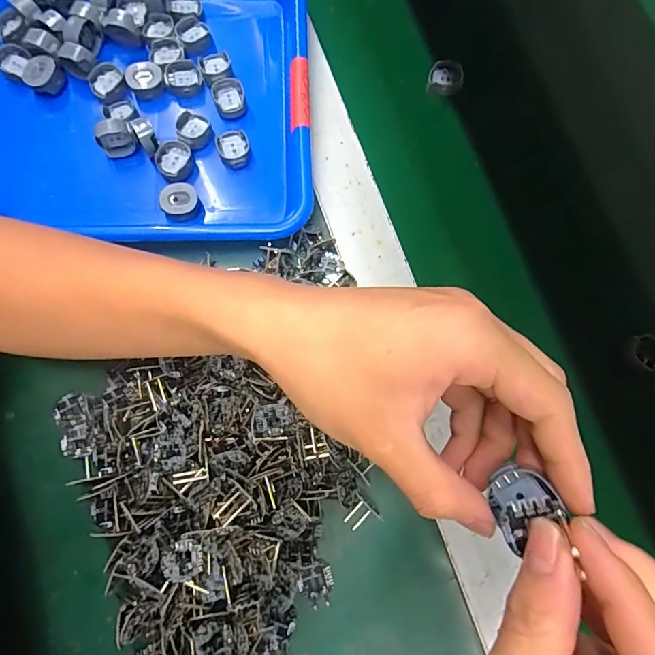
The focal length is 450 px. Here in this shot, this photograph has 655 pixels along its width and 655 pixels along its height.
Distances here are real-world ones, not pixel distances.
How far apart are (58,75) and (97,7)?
62 mm

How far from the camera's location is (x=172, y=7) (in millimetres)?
377

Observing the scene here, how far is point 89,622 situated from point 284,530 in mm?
139

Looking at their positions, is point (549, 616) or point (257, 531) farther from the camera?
point (257, 531)

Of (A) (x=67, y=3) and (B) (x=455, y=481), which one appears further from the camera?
(A) (x=67, y=3)

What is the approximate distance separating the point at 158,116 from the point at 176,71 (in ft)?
0.125

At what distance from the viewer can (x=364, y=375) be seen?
158mm

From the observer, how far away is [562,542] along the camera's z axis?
142mm

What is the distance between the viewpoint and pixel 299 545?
29.5 centimetres

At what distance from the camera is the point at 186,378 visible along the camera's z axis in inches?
12.30

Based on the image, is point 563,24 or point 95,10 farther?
point 563,24

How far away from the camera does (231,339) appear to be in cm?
18.5

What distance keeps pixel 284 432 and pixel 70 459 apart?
150 millimetres

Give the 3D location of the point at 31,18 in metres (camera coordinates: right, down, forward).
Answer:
(-0.236, -0.246, 0.358)

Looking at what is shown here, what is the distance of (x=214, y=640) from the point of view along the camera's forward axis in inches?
10.54

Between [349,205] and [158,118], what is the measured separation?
0.178 metres

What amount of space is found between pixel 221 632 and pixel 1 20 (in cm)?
49.1

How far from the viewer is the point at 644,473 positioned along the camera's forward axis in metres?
0.550

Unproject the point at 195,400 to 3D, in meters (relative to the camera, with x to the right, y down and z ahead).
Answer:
(-0.085, 0.047, 0.289)

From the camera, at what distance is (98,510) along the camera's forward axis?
0.959ft

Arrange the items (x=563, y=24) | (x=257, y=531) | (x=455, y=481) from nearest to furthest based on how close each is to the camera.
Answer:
(x=455, y=481) < (x=257, y=531) < (x=563, y=24)

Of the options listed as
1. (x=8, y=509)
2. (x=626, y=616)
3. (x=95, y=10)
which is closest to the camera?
(x=626, y=616)

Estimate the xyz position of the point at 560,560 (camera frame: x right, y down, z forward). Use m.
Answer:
(0.073, 0.073, 0.140)
